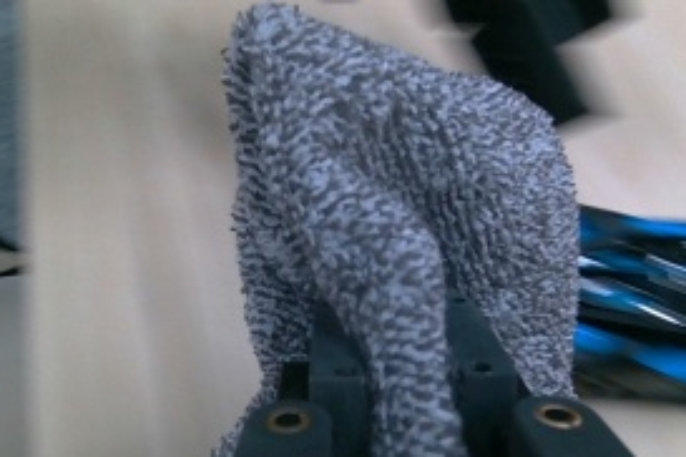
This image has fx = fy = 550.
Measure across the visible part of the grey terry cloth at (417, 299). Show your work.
Physical size ≈ 6.7 cm
Opposite edges: (245, 311), (576, 289)
Size in the image = √((576 − 245)² + (311 − 289)²) = 332 px
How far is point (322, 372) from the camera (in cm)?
7.9
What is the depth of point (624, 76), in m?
0.271
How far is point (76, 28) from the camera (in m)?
0.259
